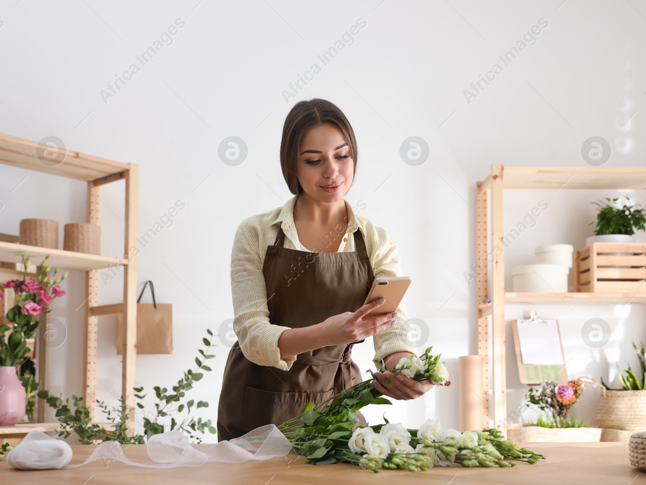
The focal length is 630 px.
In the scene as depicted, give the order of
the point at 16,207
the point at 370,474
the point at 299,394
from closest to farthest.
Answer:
the point at 370,474 < the point at 299,394 < the point at 16,207

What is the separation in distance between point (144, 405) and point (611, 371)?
217 centimetres

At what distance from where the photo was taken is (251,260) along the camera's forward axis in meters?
1.70

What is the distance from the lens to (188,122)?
308cm

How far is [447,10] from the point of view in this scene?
325cm

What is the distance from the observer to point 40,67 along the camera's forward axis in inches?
114

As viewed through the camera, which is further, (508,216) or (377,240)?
(508,216)

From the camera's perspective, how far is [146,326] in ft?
9.35

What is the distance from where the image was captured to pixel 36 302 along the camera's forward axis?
7.89 feet

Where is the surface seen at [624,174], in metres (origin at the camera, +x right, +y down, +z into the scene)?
(1.34, -0.30, 2.80)

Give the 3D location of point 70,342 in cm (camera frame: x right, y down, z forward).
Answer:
(-114, 45, 285)

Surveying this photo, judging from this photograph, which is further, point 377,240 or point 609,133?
point 609,133

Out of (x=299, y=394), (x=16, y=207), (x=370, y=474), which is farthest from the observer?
(x=16, y=207)

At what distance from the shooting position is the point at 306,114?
1.69 meters

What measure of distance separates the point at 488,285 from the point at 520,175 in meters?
0.54

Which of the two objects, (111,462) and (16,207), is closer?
(111,462)

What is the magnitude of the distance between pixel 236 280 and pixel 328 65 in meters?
1.84

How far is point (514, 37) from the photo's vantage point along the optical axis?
10.6 feet

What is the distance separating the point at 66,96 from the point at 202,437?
1.70m

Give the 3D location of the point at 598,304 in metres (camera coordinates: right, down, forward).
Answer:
(1.32, 0.30, 3.03)

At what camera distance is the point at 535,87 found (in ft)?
10.5

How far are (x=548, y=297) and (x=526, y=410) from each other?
561 mm

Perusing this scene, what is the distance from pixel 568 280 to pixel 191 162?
1.89 meters
